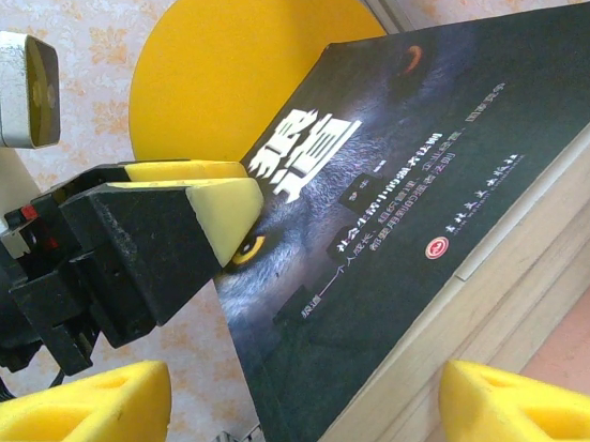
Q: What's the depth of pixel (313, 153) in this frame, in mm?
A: 195
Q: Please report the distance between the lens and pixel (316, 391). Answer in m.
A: 0.106
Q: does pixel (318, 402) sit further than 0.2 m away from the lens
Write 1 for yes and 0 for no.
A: 0
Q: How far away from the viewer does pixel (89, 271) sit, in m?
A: 0.165
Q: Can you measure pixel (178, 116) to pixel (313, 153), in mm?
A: 109
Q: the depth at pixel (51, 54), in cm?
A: 18.7
